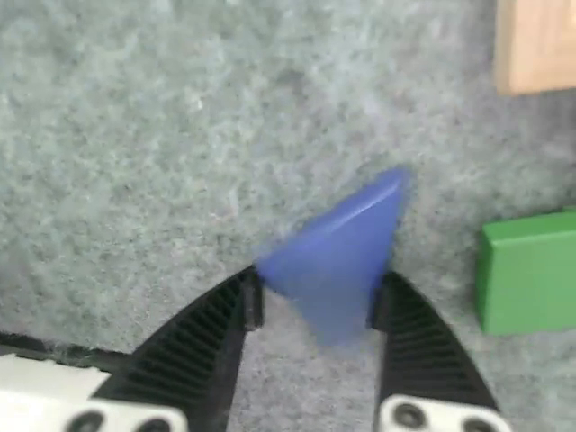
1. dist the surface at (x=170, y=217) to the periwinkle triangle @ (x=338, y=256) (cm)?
Approx. 4.8 cm.
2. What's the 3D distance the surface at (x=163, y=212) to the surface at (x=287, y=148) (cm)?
Approx. 4.0 cm.
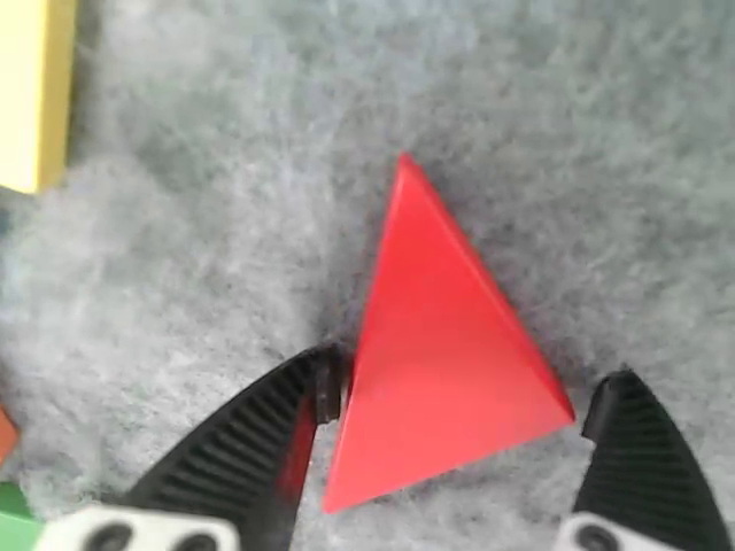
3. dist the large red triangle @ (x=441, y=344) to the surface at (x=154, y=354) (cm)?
Approx. 6.4 cm.
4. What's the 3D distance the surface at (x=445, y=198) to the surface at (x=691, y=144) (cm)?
Approx. 4.1 cm.
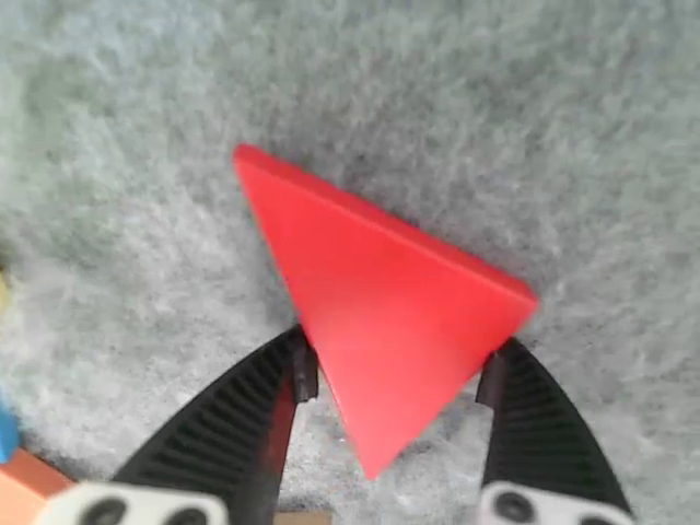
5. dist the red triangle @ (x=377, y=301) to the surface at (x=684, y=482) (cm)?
Approx. 10.9 cm.
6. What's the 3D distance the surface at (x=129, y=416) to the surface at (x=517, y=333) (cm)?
Approx. 9.9 cm.
